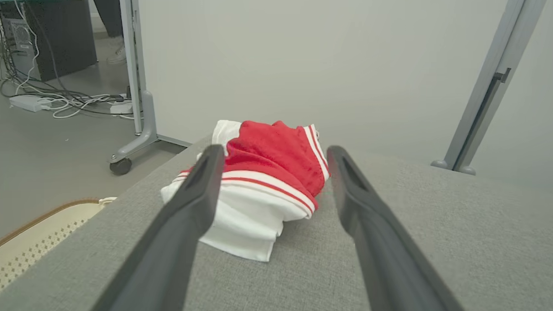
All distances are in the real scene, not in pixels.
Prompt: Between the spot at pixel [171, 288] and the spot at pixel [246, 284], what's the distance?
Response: 18.5 cm.

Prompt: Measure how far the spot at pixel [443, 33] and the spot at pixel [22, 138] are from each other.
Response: 152.7 cm.

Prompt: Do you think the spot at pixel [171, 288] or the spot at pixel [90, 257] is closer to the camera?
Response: The spot at pixel [171, 288].

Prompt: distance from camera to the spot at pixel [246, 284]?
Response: 23.2 cm.

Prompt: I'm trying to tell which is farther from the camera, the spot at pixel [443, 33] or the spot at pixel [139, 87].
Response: The spot at pixel [139, 87].

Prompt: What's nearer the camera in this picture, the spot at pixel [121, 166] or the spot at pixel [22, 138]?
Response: The spot at pixel [121, 166].

